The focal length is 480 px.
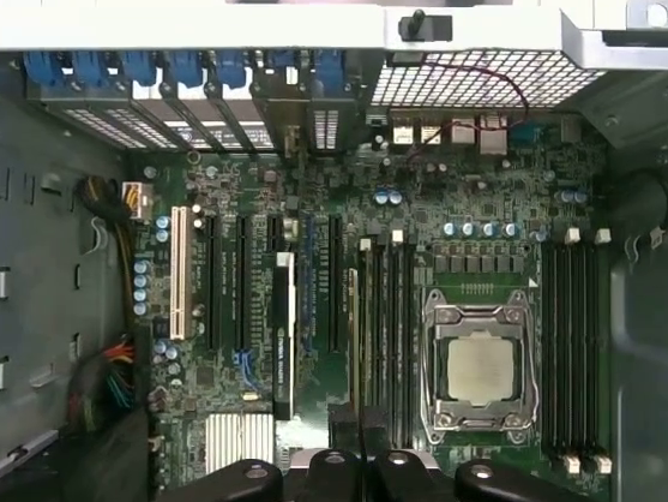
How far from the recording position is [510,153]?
324mm

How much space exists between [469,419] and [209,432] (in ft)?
0.560

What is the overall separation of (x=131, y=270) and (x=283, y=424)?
144 mm

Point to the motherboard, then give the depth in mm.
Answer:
(425, 177), 321 mm

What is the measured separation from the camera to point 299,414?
318 millimetres

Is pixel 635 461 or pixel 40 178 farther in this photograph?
pixel 635 461

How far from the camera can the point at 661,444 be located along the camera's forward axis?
10.91 inches

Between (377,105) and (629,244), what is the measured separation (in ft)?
0.606

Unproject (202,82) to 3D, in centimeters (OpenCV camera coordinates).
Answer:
(-5.8, -7.4, 20.6)

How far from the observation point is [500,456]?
1.048 feet

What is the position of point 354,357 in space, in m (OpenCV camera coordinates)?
(0.014, 0.071, 0.319)

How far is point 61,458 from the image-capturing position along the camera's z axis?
0.707ft

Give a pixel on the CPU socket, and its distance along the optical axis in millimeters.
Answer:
(477, 371), 313 millimeters

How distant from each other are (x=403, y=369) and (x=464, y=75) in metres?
0.186

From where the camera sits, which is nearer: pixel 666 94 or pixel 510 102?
pixel 666 94

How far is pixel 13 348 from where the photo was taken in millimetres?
206

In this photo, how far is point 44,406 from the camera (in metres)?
0.229

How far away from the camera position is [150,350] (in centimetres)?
31.0

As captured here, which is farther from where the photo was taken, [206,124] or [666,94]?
[206,124]
